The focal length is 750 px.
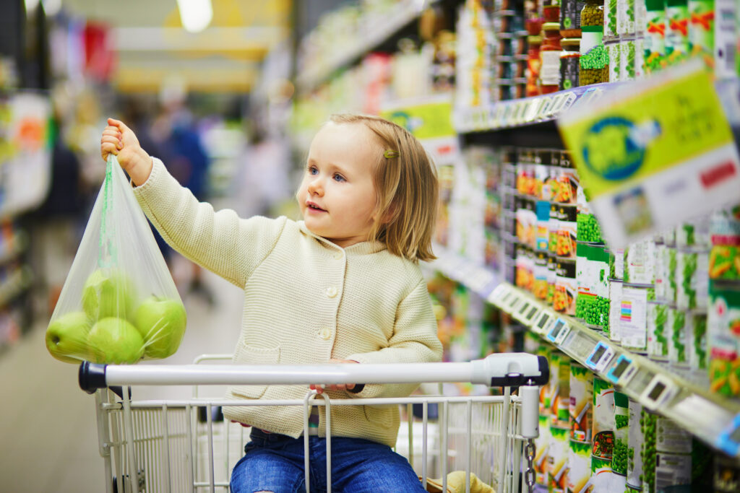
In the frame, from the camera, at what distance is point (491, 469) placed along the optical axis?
5.79ft

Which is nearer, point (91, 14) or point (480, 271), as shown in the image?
point (480, 271)

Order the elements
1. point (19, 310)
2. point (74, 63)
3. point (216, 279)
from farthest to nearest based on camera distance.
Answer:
point (74, 63) > point (216, 279) > point (19, 310)

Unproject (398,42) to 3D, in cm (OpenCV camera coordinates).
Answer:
(17, -119, 436)

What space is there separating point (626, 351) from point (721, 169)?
18.4 inches

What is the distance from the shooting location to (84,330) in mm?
1447

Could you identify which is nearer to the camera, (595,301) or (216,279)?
(595,301)

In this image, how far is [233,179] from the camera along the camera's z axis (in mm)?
18953

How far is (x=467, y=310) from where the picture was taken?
105 inches

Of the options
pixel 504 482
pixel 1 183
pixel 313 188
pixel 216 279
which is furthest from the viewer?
pixel 216 279

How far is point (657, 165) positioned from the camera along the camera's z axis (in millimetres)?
1002

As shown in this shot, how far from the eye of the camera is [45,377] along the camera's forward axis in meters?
4.26

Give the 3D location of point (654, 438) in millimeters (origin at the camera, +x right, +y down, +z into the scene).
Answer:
(534, 361, 1409)

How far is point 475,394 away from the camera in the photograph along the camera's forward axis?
2.42 m

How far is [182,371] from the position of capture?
4.01ft

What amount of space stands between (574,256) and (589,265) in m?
0.12

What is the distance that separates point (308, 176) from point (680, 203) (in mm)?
912

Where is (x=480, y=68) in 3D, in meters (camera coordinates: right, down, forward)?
(0.36, -0.58, 2.44)

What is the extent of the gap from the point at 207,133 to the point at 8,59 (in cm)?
1404

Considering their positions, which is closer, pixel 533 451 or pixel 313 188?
pixel 533 451

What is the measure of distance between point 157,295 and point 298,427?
39cm

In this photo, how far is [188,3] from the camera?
1077cm

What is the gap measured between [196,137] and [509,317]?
552cm
